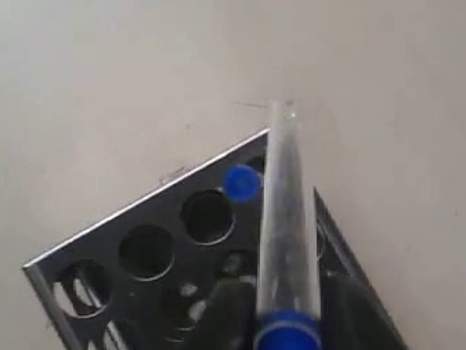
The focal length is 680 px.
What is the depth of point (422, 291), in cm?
34.7
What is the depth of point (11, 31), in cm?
34.5
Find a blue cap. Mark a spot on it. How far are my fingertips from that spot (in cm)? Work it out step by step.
Where the fingertips would meet: pixel (289, 328), depth: about 12.0 cm
Blue cap: pixel (241, 179), depth: about 22.8 cm
Ahead = object depth - fingertip depth = 22.8 - 12.0 = 10.8 cm
Right of the fingertips: about -1.7 cm
Down from the fingertips: about -2.1 cm
Distance = sqrt(ahead^2 + right^2 + down^2) = sqrt(10.8^2 + (-1.7)^2 + (-2.1)^2) = 11.1 cm
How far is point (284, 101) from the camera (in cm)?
35.4
